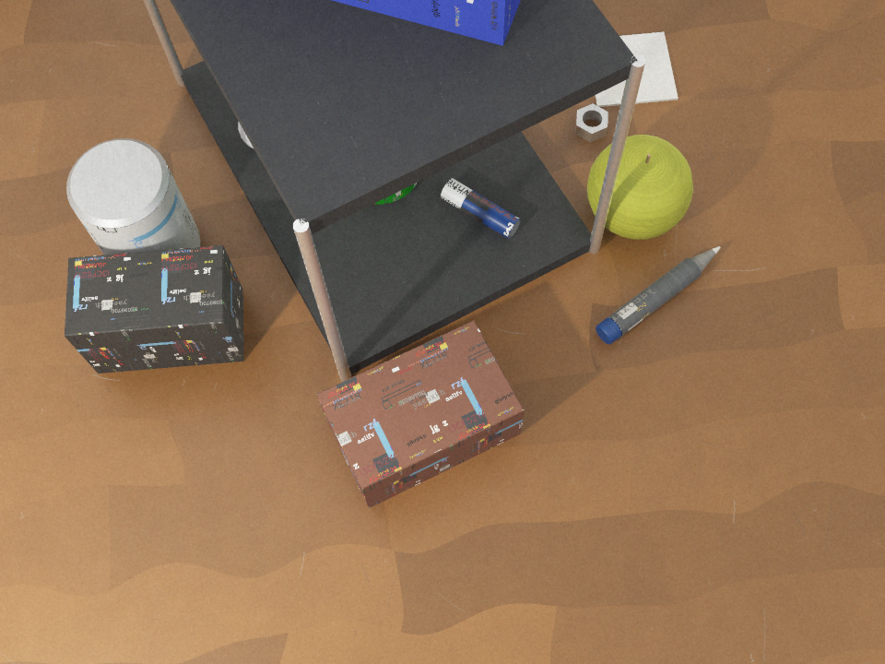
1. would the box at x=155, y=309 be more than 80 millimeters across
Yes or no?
Yes
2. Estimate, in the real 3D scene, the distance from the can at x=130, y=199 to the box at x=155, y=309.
80 millimeters
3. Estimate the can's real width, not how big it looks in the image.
71 millimeters
